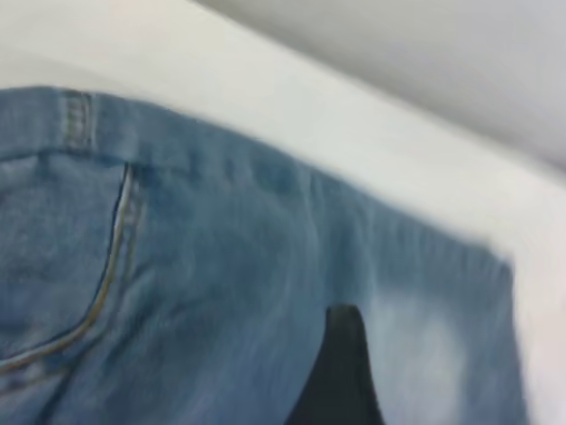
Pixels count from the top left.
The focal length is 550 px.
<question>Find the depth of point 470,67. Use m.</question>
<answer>Approximately 0.396 meters</answer>
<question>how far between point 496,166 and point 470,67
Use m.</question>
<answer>Approximately 0.075 meters</answer>
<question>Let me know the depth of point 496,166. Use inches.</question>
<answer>Approximately 16.2 inches</answer>
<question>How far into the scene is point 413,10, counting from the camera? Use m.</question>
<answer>Approximately 0.349 meters</answer>
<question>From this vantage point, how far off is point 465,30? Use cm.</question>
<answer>Approximately 36.6 centimeters</answer>
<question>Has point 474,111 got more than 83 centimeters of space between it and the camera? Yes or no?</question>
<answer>No</answer>
